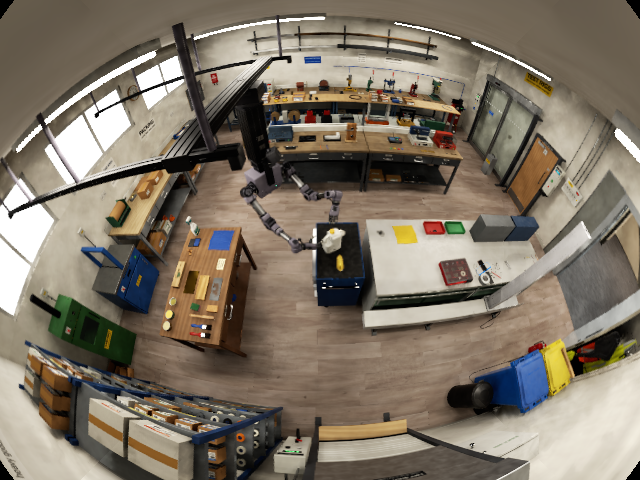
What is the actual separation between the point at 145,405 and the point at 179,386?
1.76m

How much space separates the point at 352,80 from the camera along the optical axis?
17.019 feet

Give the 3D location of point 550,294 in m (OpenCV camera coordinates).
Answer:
(4.178, 0.988, 2.691)

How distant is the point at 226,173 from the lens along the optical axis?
4558 millimetres

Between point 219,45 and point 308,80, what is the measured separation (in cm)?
261.4

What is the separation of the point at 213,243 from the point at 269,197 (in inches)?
73.91

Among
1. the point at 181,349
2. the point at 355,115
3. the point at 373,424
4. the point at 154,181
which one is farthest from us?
the point at 355,115

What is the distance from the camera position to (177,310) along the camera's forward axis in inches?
75.86

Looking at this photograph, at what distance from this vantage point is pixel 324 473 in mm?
699

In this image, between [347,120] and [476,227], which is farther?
[347,120]

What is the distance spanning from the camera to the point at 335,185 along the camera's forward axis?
4.21 meters

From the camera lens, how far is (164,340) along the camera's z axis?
2.54 metres

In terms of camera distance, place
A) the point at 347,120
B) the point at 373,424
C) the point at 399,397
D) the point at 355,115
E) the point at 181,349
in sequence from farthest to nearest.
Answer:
the point at 355,115, the point at 347,120, the point at 181,349, the point at 399,397, the point at 373,424

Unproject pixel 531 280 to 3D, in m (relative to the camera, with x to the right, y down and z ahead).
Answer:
(1.988, 0.381, 1.544)

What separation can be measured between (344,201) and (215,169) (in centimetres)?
296.3

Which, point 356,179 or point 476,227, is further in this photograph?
point 356,179

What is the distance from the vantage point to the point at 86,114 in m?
1.79

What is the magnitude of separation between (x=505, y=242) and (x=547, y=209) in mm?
2433

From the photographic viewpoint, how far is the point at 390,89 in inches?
208.18

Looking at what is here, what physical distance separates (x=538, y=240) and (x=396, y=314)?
400.8 centimetres

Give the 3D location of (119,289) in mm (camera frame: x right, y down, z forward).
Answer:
(-2585, 638, 2194)

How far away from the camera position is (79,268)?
194.4 cm

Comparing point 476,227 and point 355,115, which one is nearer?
point 476,227
